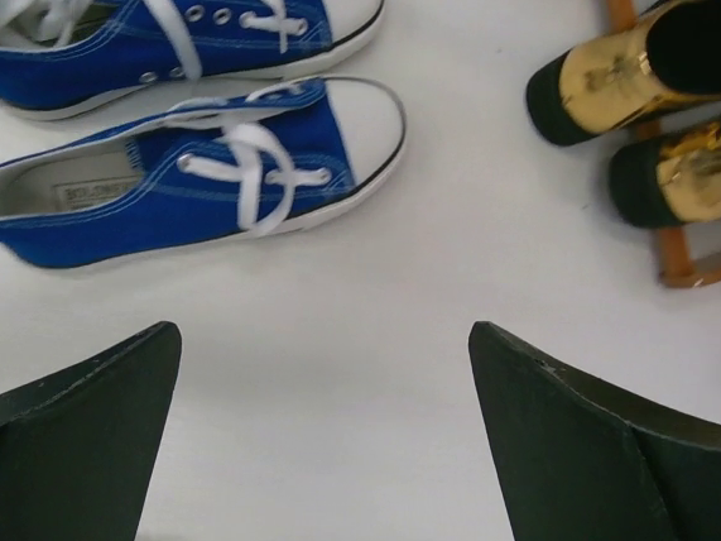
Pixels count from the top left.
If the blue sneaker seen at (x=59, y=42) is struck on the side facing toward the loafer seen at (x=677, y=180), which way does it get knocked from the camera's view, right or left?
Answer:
left
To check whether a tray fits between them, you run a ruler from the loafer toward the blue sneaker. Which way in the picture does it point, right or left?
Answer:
left
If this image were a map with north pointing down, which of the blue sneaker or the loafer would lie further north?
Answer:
the loafer
